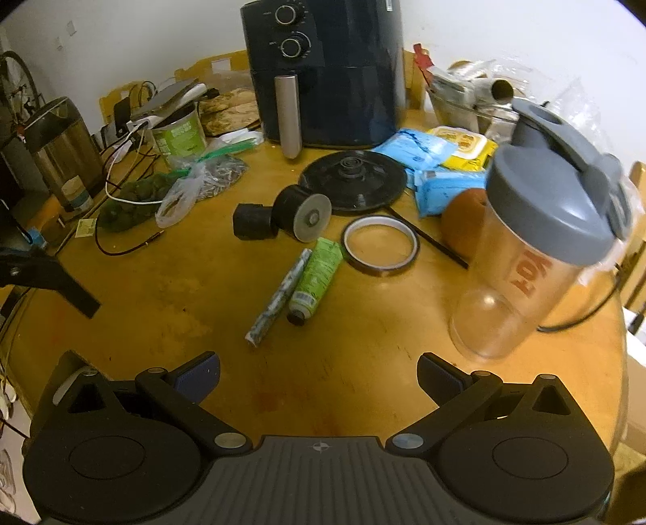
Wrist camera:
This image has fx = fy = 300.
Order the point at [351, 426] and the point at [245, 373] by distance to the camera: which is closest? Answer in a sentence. In the depth comparison of the point at [351, 426] and the point at [245, 373], the closer one is the point at [351, 426].
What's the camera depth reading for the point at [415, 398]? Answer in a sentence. From the viewpoint of this photo, the point at [415, 398] is 22.5 cm away.
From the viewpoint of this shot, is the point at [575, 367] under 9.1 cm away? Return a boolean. False
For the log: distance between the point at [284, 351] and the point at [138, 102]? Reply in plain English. Straight-line distance, the point at [284, 351] to the point at [138, 102]: 97.7 cm.
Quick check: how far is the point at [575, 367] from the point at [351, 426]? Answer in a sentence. The straight-line distance between the point at [575, 367] and the point at [351, 426] is 22.6 cm.
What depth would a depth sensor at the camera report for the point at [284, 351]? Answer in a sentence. The point at [284, 351] sits 26.4 cm from the camera.
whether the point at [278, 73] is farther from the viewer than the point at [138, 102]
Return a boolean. False
